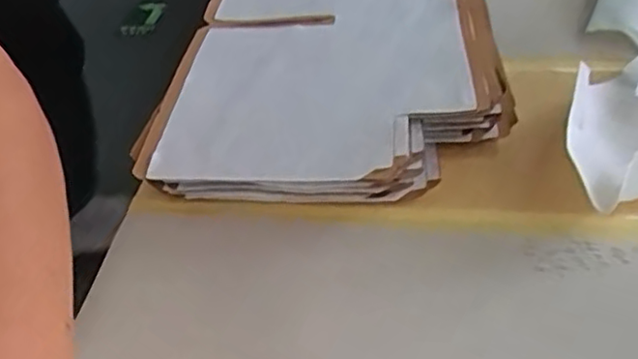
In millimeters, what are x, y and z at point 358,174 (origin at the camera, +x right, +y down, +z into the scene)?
(20, -3, 333)

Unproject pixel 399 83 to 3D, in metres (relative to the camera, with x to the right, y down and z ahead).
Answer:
(0.049, -0.058, 0.393)

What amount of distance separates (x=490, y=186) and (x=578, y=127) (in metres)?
0.058

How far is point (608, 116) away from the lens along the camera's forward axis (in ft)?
1.333

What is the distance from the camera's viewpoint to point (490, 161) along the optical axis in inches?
15.86

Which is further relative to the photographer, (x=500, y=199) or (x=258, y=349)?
(x=500, y=199)

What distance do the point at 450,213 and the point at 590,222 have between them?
0.239 ft

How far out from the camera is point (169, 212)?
0.384 meters

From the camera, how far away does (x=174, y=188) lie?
14.58 inches

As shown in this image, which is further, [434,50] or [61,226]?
[434,50]

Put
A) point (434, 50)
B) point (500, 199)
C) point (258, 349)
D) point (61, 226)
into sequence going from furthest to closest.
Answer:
point (434, 50) > point (500, 199) > point (258, 349) > point (61, 226)

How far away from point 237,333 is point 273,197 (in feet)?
0.288

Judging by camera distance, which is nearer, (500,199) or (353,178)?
(353,178)

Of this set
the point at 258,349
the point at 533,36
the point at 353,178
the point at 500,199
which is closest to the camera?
the point at 258,349

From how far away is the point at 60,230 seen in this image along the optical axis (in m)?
0.272

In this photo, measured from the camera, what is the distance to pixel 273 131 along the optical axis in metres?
0.379

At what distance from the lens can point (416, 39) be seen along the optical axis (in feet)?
1.412

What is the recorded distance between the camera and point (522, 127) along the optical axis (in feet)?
1.369

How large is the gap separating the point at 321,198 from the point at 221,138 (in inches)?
2.69

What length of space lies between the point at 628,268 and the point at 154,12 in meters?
1.937

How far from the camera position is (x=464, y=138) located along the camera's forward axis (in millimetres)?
403

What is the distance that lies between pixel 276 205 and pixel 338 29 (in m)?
0.146

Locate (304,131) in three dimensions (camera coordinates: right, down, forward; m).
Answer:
(-0.008, -0.028, 0.371)
